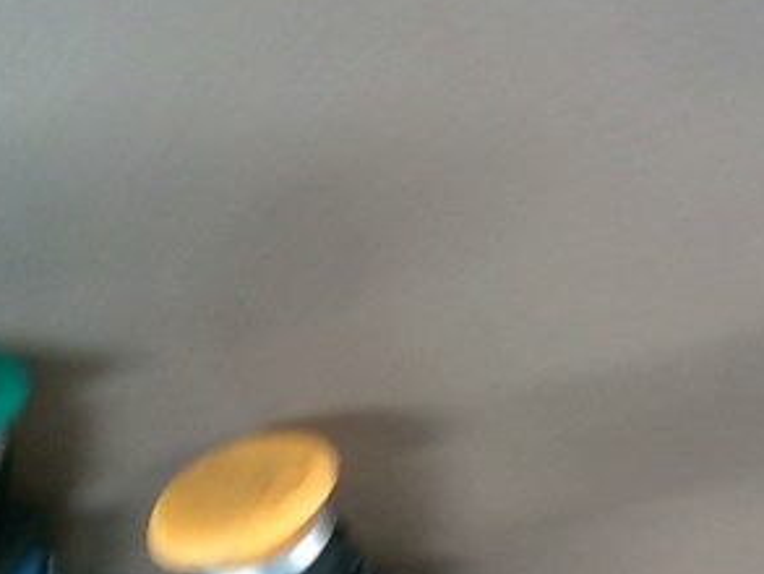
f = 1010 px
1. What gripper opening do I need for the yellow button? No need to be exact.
About 4 centimetres.
